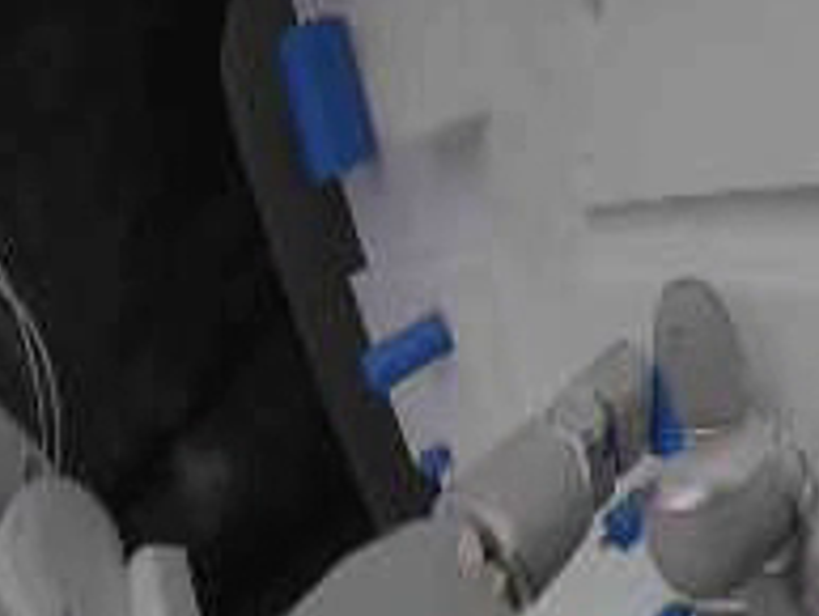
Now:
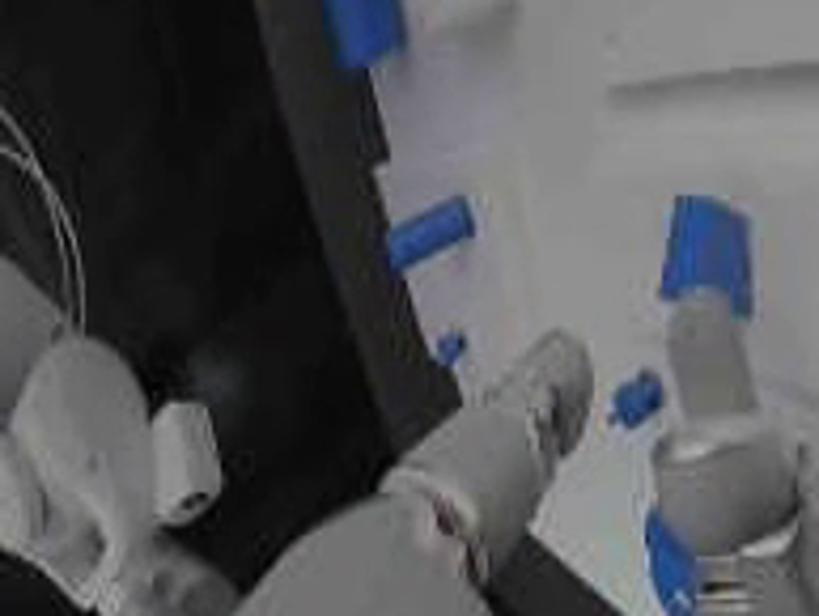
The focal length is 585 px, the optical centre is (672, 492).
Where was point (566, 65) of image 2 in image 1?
[540, 183]
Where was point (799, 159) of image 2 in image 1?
[792, 284]
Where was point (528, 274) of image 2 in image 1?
[511, 393]
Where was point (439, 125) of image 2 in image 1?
[413, 240]
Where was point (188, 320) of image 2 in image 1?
[171, 428]
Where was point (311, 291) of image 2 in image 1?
[294, 394]
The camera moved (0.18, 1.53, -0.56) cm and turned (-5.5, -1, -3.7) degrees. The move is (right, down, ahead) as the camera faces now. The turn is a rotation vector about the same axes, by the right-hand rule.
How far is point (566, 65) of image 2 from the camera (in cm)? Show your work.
In image 1: (540, 183)
Lens distortion: too large to triangulate
Estimated depth ≈ 17.2 cm
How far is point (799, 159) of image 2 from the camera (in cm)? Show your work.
In image 1: (792, 284)
Lens distortion: too large to triangulate
Estimated depth ≈ 12.4 cm
